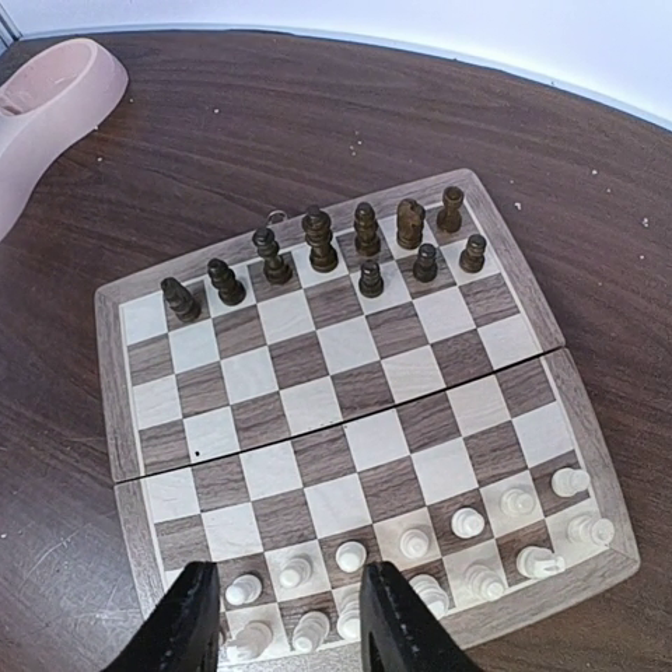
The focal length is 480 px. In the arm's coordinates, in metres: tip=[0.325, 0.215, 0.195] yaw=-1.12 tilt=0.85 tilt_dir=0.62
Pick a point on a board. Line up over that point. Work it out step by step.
Board: at (459, 405)
Spot straight below the gripper: (345, 553)
Error right in the image ≈ 0.068 m
Error up in the image ≈ 0.076 m
Image right, in the arm's axes = (cos(yaw), sin(yaw)) = (cos(-1.12), sin(-1.12)) = (0.436, -0.900)
Image up, in the arm's axes = (-sin(yaw), cos(yaw)) = (0.900, 0.436)
Move = error right × image right + error up × image up = 0.068 × (0.436, -0.900) + 0.076 × (0.900, 0.436) = (0.098, -0.028) m
Target = tip + move = (0.325, 0.215) + (0.098, -0.028) = (0.423, 0.187) m
Length of the move = √(0.098² + (-0.028)²) = 0.102 m
Lined up to begin with (within 0.02 m)? 0.102 ≥ 0.02, so no
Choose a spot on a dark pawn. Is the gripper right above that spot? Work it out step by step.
Dark pawn: at (233, 293)
Spot straight below the gripper: (345, 553)
Error right in the image ≈ -0.060 m
Error up in the image ≈ 0.154 m
Image right, in the arm's axes = (cos(yaw), sin(yaw)) = (cos(-1.12), sin(-1.12)) = (0.436, -0.900)
Image up, in the arm's axes = (-sin(yaw), cos(yaw)) = (0.900, 0.436)
Move = error right × image right + error up × image up = -0.060 × (0.436, -0.900) + 0.154 × (0.900, 0.436) = (0.112, 0.121) m
Target = tip + move = (0.325, 0.215) + (0.112, 0.121) = (0.437, 0.336) m
Length of the move = √(0.112² + 0.121²) = 0.165 m
Lined up (within 0.02 m)? 0.165 ≥ 0.02, so no
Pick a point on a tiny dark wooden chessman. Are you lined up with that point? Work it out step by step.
Tiny dark wooden chessman: at (276, 269)
Spot straight below the gripper: (345, 553)
Error right in the image ≈ -0.032 m
Error up in the image ≈ 0.166 m
Image right, in the arm's axes = (cos(yaw), sin(yaw)) = (cos(-1.12), sin(-1.12)) = (0.436, -0.900)
Image up, in the arm's axes = (-sin(yaw), cos(yaw)) = (0.900, 0.436)
Move = error right × image right + error up × image up = -0.032 × (0.436, -0.900) + 0.166 × (0.900, 0.436) = (0.135, 0.101) m
Target = tip + move = (0.325, 0.215) + (0.135, 0.101) = (0.460, 0.316) m
Length of the move = √(0.135² + 0.101²) = 0.169 m
Lined up (within 0.02 m)? 0.169 ≥ 0.02, so no
